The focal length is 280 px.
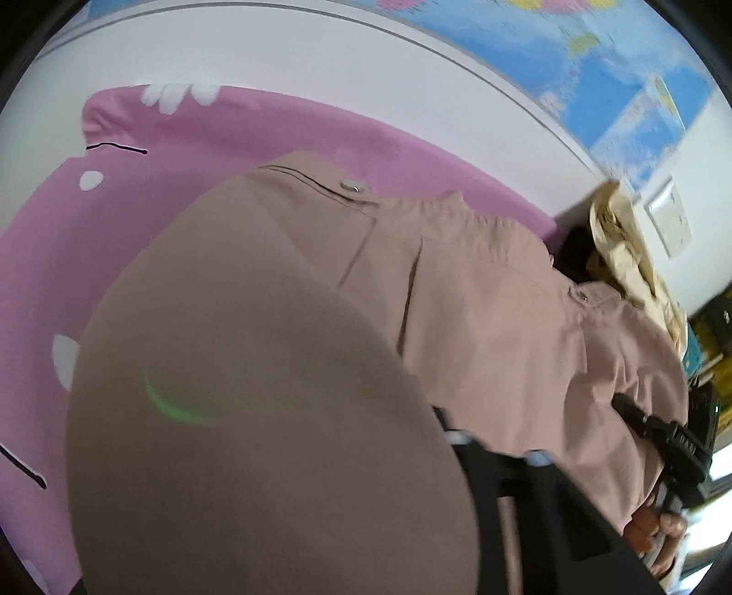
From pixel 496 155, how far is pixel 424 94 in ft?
0.368

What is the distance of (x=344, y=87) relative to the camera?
0.203 meters

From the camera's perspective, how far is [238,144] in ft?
0.717

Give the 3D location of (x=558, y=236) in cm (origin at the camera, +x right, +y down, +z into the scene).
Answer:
(29.1, -12.0, 34.7)

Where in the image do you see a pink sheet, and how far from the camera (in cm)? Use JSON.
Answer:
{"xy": [228, 132], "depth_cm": 20.8}

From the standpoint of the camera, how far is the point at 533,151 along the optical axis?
0.828 ft

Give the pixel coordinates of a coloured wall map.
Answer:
[594,68]

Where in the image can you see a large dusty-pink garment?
(480, 293)

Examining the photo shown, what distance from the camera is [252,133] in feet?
0.704

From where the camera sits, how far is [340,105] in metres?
0.218

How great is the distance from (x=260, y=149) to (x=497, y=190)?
0.266 m

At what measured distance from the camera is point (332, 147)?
0.784 ft

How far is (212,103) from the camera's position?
7.21 inches

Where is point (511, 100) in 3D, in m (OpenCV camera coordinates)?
(0.151, -0.224, 0.202)

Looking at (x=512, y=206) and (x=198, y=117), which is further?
(x=512, y=206)

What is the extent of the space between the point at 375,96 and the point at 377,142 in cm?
4.9

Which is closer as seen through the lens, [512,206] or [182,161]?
[182,161]

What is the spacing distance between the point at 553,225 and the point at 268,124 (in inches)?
15.60

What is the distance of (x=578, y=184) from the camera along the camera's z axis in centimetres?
28.1
